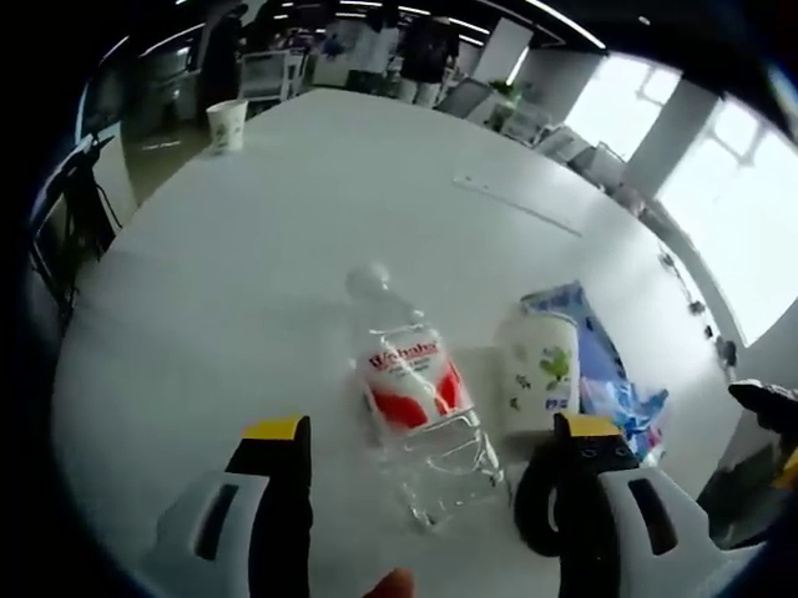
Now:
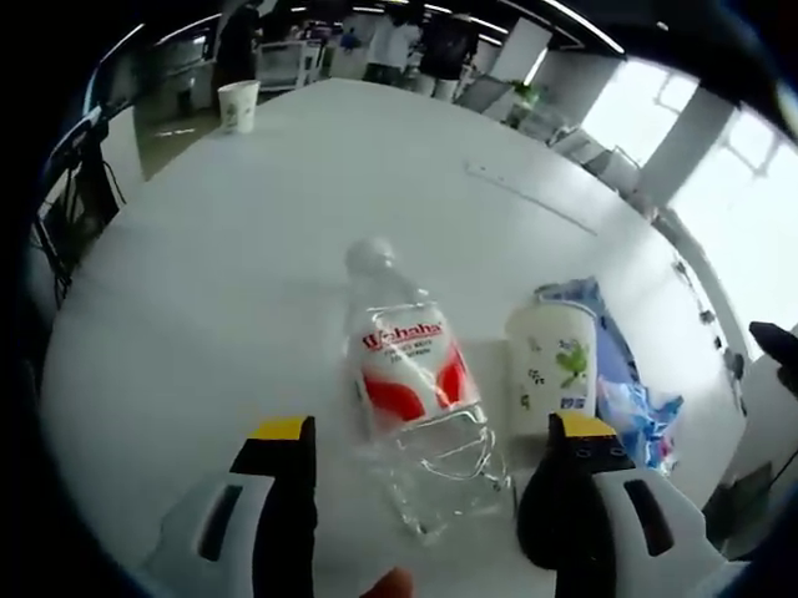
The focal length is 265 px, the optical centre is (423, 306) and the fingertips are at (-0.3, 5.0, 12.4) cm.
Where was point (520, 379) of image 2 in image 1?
[509, 384]
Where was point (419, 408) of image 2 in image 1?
[422, 416]
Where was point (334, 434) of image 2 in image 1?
[345, 439]
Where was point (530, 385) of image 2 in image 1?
[518, 389]
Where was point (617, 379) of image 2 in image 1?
[603, 377]
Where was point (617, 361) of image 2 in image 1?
[603, 360]
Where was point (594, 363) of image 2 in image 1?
[576, 366]
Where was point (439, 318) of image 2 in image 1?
[435, 337]
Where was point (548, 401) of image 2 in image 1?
[534, 403]
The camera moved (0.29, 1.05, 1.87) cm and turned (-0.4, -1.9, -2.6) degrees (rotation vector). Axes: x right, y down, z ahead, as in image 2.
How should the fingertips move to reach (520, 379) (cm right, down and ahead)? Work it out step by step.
Same point in image 1: (509, 384)
Lens distortion: small
Corrected for the turn = (509, 384) rotated by (0.4, 1.9, 2.6) degrees = (515, 387)
Parallax in y = 387 − 379 = 8 px, too small to triangulate
Depth by eye ≈ 14.9 cm
Right of the camera ≈ 5.9 cm
Down from the camera ≈ 4.4 cm
Offset = (right, down, depth) − fingertips = (5.9, 4.4, 14.9) − (-0.3, 5.0, 12.4) = (6.2, -0.6, 2.5) cm
Between the fingers? no
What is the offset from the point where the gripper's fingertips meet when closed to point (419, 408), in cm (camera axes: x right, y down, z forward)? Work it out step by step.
Same point in image 1: (422, 416)
Lens distortion: small
Corrected for the turn = (422, 416) rotated by (0.4, 1.9, 2.6) degrees = (426, 414)
Parallax in x = 426 − 419 = 7 px, too small to triangulate
Depth by eye ≈ 10.0 cm
Right of the camera ≈ -0.2 cm
Down from the camera ≈ 4.1 cm
Offset = (right, down, depth) − fingertips = (-0.2, 4.1, 10.0) − (-0.3, 5.0, 12.4) = (0.1, -0.9, -2.4) cm
Between the fingers? yes
